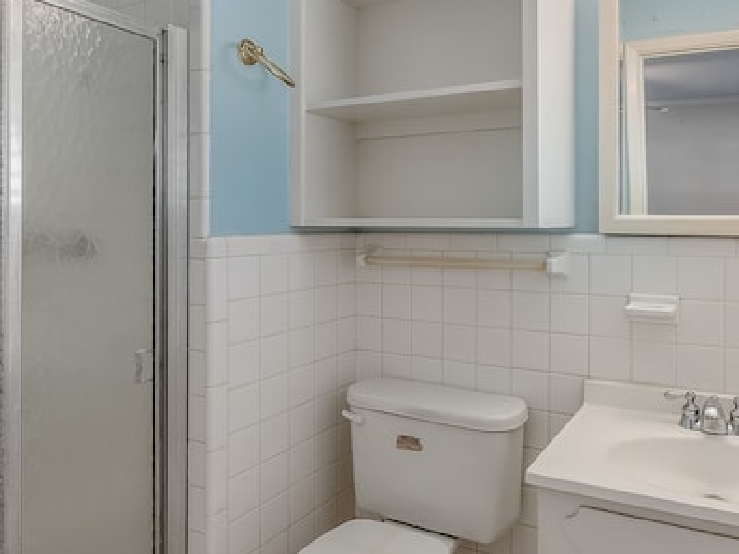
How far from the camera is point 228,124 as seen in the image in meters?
1.39

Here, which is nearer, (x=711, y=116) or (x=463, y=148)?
(x=711, y=116)

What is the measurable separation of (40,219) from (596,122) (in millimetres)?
1235

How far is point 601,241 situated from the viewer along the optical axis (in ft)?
4.52

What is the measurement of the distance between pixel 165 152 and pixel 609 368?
117 cm

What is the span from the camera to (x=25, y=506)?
1.18m

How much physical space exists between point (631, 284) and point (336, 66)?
3.31 ft

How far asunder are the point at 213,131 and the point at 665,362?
119 centimetres

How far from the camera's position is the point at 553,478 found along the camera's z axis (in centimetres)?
105

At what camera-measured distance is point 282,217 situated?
1539mm

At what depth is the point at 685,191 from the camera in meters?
1.25

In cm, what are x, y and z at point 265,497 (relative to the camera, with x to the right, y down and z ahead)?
(-25, 54, 151)

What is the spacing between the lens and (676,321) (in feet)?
4.23

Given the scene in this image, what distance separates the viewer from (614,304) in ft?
4.50

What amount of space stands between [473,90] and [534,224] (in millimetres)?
358

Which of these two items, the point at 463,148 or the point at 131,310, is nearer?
the point at 131,310

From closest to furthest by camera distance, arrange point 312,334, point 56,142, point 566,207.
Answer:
1. point 56,142
2. point 566,207
3. point 312,334

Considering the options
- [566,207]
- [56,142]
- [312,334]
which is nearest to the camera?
[56,142]

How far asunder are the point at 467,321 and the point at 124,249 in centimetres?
87

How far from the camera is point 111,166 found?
4.18 ft

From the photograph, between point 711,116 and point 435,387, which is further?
point 435,387

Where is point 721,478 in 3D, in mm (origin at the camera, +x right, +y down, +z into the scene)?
(741, 425, 1154)

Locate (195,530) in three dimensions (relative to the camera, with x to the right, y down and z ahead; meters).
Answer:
(-0.38, 0.57, 1.40)
